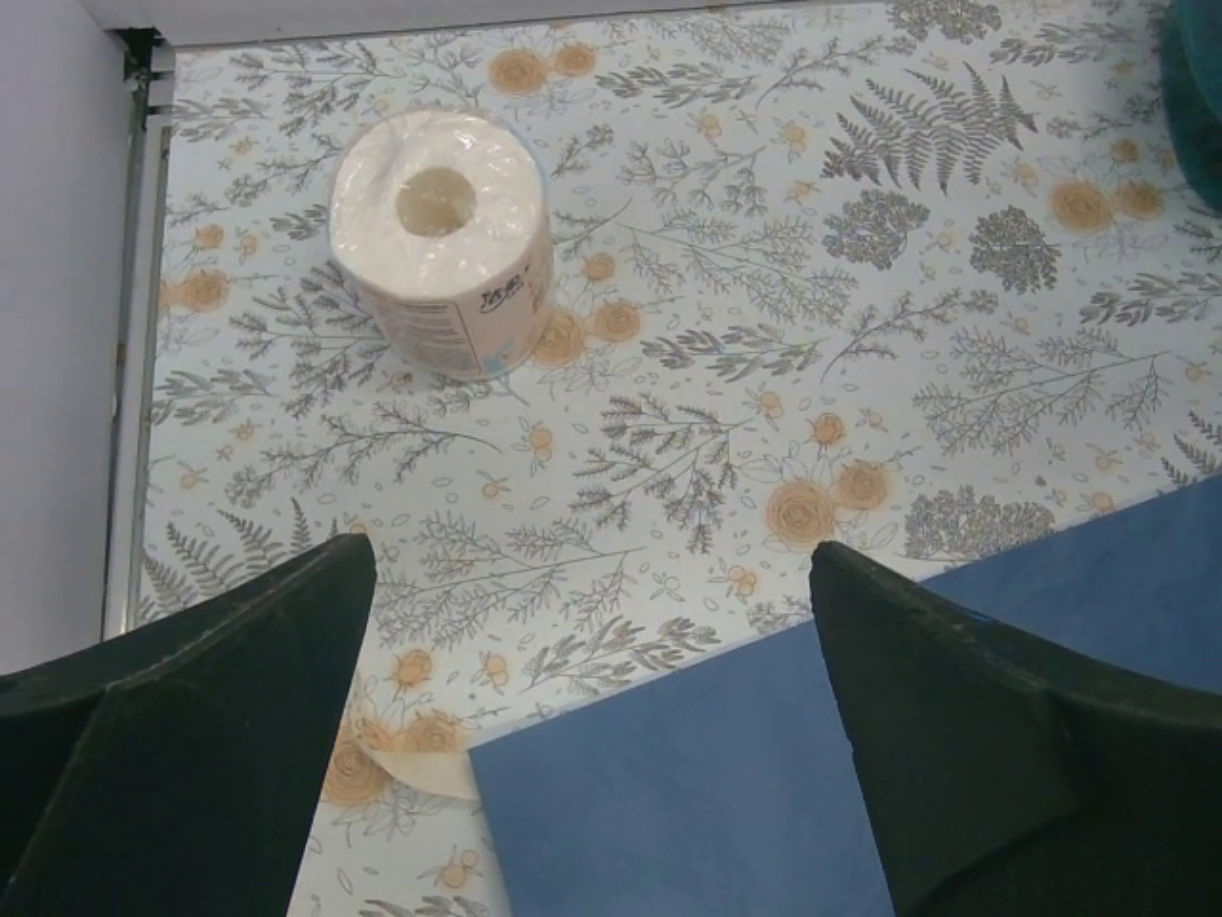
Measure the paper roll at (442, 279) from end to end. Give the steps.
Actual size ≈ 13.8 cm
Edges: (432, 110), (449, 375)
Size in pixels = √((449 − 432)² + (375 − 110)²) = 266 px
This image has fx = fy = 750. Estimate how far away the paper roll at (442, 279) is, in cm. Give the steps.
Distance = focal length × actual size / size in pixels = 750 × 13.8 / 266 = 38.9 cm
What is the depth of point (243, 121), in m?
0.503
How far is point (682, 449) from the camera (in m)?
0.441
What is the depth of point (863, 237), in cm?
48.1
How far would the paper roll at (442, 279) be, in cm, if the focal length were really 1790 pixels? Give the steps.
Distance = focal length × actual size / size in pixels = 1790 × 13.8 / 266 = 92.9 cm
